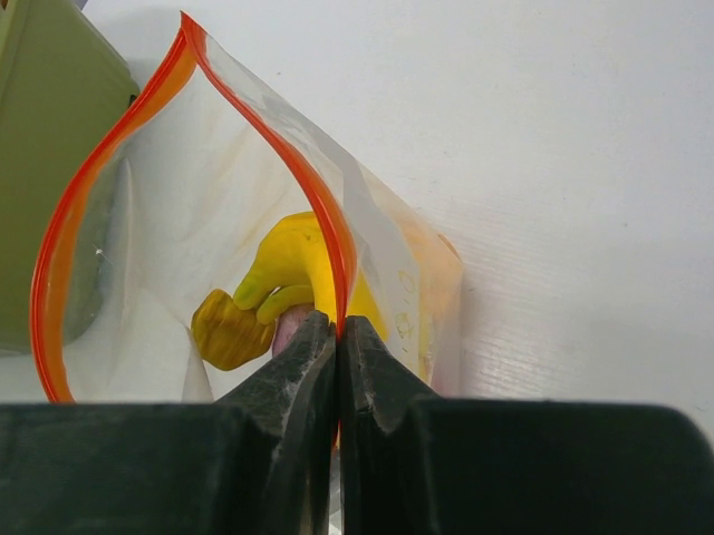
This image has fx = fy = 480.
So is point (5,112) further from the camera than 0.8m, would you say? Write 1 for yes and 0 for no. 0
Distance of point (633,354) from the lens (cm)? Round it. Around 32cm
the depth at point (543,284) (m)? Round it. Around 0.35m
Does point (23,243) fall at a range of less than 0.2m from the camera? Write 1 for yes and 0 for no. 0
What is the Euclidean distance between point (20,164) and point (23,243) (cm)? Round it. Around 6cm
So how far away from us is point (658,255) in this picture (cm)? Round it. Around 33cm
